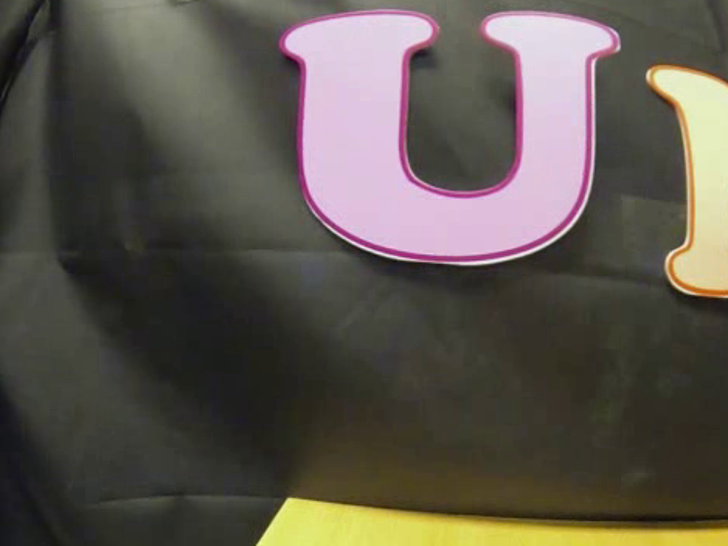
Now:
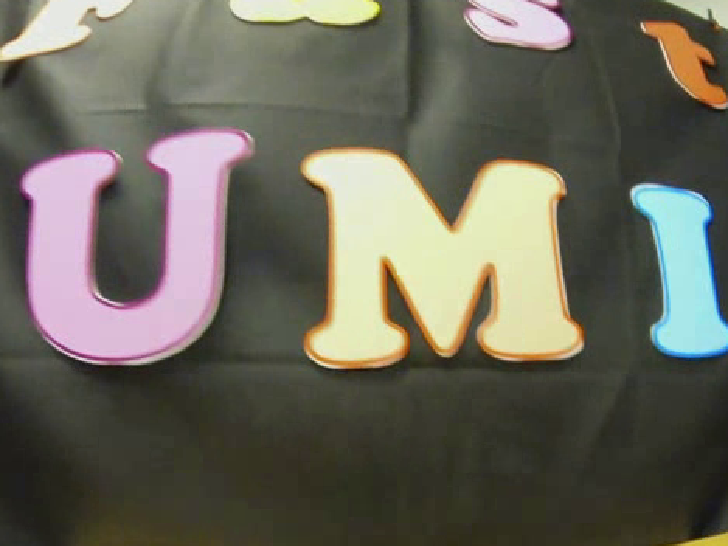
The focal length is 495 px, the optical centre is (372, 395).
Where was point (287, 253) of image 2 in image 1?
[638, 164]
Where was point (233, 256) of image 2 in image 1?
[598, 154]
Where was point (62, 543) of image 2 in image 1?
[292, 478]
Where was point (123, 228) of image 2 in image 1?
[446, 105]
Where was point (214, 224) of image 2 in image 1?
[585, 113]
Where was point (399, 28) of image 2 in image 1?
out of view
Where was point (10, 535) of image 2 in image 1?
[221, 470]
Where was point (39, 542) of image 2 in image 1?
[261, 476]
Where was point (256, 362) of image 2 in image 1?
[609, 277]
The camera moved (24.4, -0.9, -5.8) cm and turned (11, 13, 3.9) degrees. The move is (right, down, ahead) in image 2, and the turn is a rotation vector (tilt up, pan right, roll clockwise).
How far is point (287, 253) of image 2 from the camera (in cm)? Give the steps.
Same point in image 1: (638, 164)
Lens distortion: too large to triangulate
Estimated depth ≈ 52.1 cm
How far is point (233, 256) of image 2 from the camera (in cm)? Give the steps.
Same point in image 1: (598, 154)
Lens distortion: too large to triangulate
Estimated depth ≈ 51.4 cm
